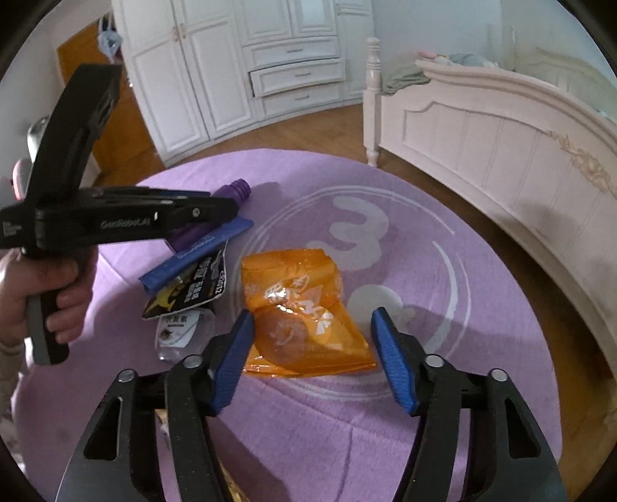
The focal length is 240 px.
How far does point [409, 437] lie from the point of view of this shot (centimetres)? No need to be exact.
~8 cm
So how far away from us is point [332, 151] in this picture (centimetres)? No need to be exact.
~139 cm
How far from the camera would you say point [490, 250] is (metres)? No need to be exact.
~0.13 m
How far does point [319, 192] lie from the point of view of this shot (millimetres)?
~192 mm
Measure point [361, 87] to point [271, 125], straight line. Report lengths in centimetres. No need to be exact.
~106 cm
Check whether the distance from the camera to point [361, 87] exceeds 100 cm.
yep
